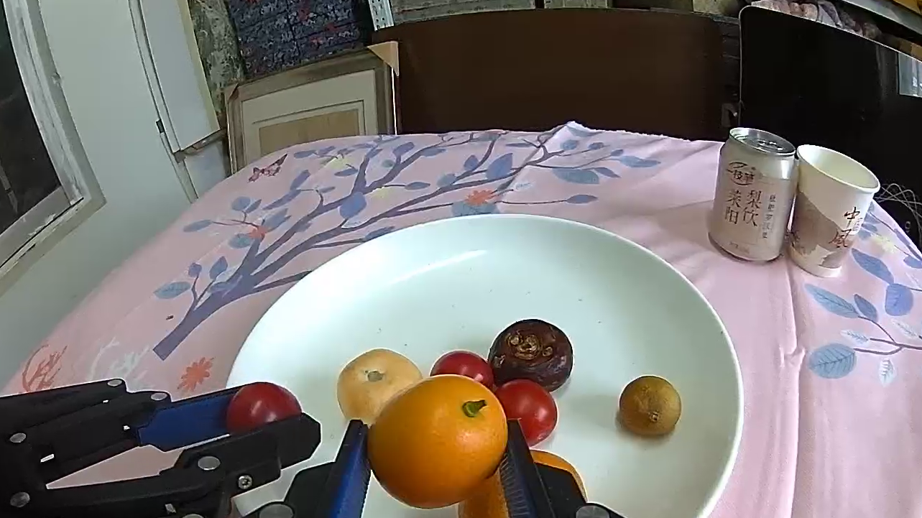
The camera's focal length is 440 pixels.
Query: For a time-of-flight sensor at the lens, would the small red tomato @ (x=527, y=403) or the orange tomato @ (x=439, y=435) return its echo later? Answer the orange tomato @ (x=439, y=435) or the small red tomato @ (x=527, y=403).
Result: the small red tomato
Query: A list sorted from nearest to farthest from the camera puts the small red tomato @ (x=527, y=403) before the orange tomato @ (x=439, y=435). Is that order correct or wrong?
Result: wrong
